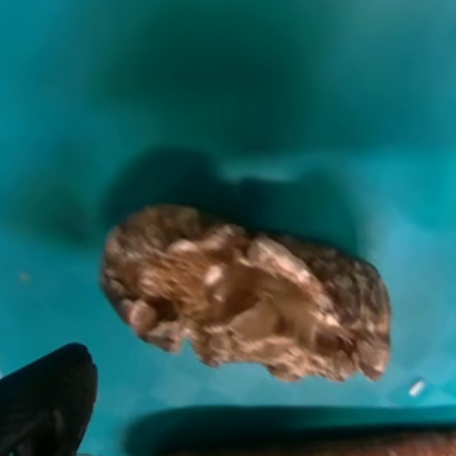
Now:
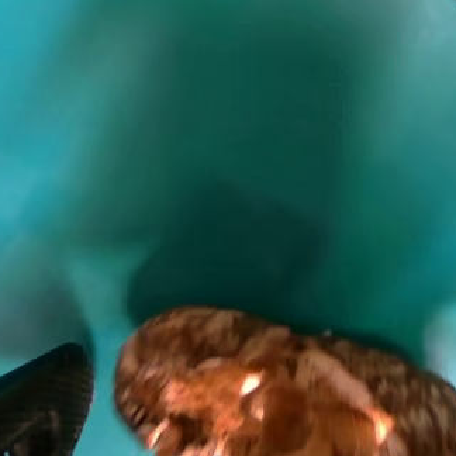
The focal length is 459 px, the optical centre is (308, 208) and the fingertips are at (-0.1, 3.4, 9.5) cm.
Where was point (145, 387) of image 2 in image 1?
[126, 268]
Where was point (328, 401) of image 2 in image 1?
[275, 278]
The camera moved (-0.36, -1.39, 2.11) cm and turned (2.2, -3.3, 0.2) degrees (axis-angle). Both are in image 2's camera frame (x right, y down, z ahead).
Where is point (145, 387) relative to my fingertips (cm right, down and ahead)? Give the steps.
In image 1: (126, 268)
Lens distortion: small
Corrected for the turn = (126, 268) rotated by (-2.2, 3.3, -0.2) degrees = (155, 285)
Shift in y = 285 − 387 = -102 px
Pixels from centre = 285 − 208 = 77 px
Depth = (focal length × move down − pixels from centre × move ahead) / shift = (459 × (-1.39) − 77 × 2.11) / (-102) = (-638.01 − 162.47) / (-102) = -800.48 / (-102) = 7.8 cm
Right of the camera = (x − centre x) × depth / focal length = (145 − 308) × 7.8 / 459 = -2.8 cm
Down from the camera = (y − centre y) × depth / focal length = (387 − 208) × 7.8 / 459 = 3.0 cm
Offset = (right, down, depth) − fingertips = (-2.8, 3.0, 7.8) − (-0.1, 3.4, 9.5) = (-2.7, -0.4, -1.7) cm
Would closing now pinch that exact spot? maybe
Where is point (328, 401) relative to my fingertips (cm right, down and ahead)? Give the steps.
In image 1: (275, 278)
Lens distortion: small
Corrected for the turn = (275, 278) rotated by (-2.2, 3.3, -0.2) degrees = (302, 296)
Shift in y = 296 − 401 = -105 px
Pixels from centre = 296 − 208 = 88 px
Depth = (focal length × move down − pixels from centre × move ahead) / shift = (459 × (-1.39) − 88 × 2.11) / (-105) = (-638.01 − 185.68) / (-105) = -823.69 / (-105) = 7.8 cm
Right of the camera = (x − centre x) × depth / focal length = (328 − 308) × 7.8 / 459 = 0.3 cm
Down from the camera = (y − centre y) × depth / focal length = (401 − 208) × 7.8 / 459 = 3.3 cm
Offset = (right, down, depth) − fingertips = (0.3, 3.3, 7.8) − (-0.1, 3.4, 9.5) = (0.4, -0.1, -1.7) cm
Would closing now pinch that exact spot? yes
